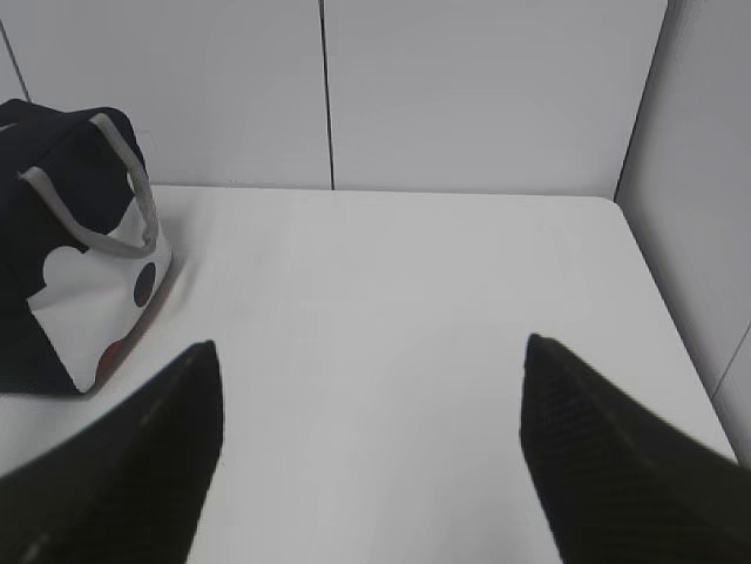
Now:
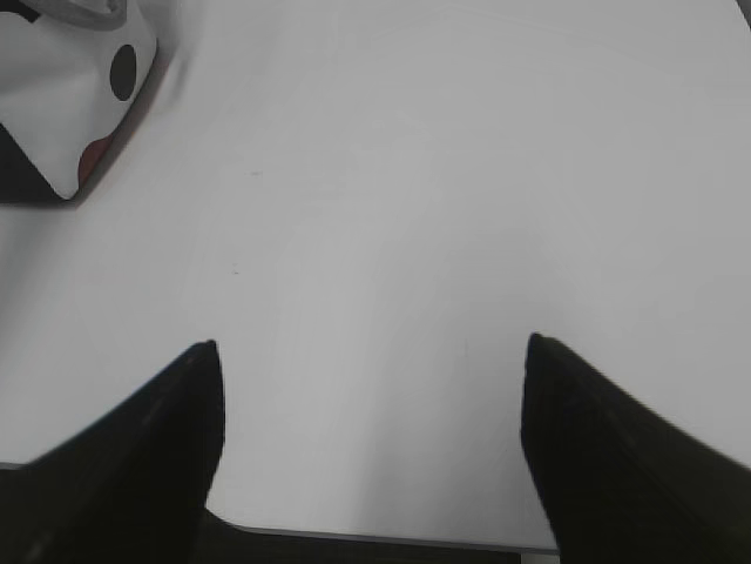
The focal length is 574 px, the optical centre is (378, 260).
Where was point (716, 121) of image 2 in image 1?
[620, 339]
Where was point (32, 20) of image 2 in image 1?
[83, 252]
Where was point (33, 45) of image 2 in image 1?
[80, 270]
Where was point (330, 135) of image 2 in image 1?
[311, 339]
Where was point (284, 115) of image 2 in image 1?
[273, 320]
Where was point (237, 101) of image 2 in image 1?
[235, 307]
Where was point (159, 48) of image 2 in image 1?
[172, 260]
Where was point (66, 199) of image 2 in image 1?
[83, 392]
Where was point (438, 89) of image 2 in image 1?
[400, 302]
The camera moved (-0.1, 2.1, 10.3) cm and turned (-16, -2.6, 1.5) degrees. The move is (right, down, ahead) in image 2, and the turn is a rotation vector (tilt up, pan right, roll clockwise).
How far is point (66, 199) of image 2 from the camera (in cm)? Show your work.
Match in image 1: (83, 392)
Lens distortion: small
Corrected for the turn = (83, 392) rotated by (16, 2.6, -1.5) degrees = (124, 235)
Parallax in x = 124 − 66 = 58 px
Pixels from centre = 124 − 378 = -254 px
Depth = (focal length × move right − pixels from centre × move ahead) / parallax = (574 × (-0.1) − (-254) × 10.3) / 58 = (-57.4 − (-2616.2)) / 58 = 2558.8 / 58 = 44.1 cm
